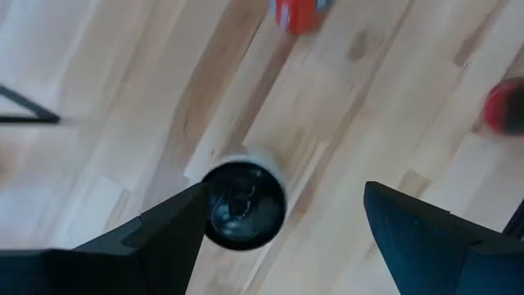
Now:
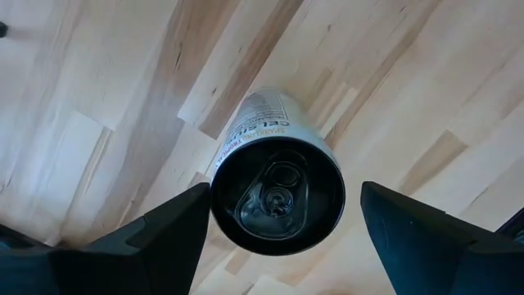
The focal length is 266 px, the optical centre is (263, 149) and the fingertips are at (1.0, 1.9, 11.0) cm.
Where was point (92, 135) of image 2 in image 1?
[113, 195]
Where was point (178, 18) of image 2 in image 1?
[185, 99]
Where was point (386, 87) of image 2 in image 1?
[348, 138]
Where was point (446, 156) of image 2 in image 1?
[414, 192]
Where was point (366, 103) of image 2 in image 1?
[335, 153]
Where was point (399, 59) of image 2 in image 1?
[356, 116]
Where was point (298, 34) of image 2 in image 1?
[275, 104]
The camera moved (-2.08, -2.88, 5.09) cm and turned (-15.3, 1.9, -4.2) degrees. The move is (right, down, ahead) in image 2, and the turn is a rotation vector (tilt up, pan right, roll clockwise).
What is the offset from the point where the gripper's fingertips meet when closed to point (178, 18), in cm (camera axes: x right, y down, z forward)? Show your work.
In image 1: (185, 99)
Lens distortion: small
Corrected for the turn = (185, 99) rotated by (15.3, -1.9, 4.2) degrees = (174, 12)
Parallax in y = 12 - 18 = -6 px, too small to triangulate
Depth by eye ≈ 22.5 cm
Right of the camera ≈ -7.3 cm
Down from the camera ≈ -11.2 cm
Offset = (right, down, depth) - fingertips = (-7.3, -11.2, 22.5) - (1.0, 1.9, 11.0) = (-8.3, -13.1, 11.5) cm
Is that point where the fingertips would close? no
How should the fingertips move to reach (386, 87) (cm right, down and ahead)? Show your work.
In image 1: (348, 138)
Lens distortion: small
Corrected for the turn = (348, 138) rotated by (15.3, -1.9, 4.2) degrees = (345, 71)
Parallax in x = 345 - 386 = -41 px
Pixels from centre = 345 - 263 = 82 px
Depth = (focal length · move right - pixels from centre · move ahead) / parallax = (266 · (-2.08) - 82 · 5.09) / (-41) = (-553.28 - 417.38) / (-41) = -970.66 / (-41) = 23.7 cm
Right of the camera = (x - centre x) · depth / focal length = (386 - 263) · 23.7 / 266 = 11.0 cm
Down from the camera = (y - centre y) · depth / focal length = (87 - 149) · 23.7 / 266 = -5.5 cm
Offset = (right, down, depth) - fingertips = (11.0, -5.5, 23.7) - (1.0, 1.9, 11.0) = (10.0, -7.4, 12.7) cm
Is that point where the fingertips would close? no
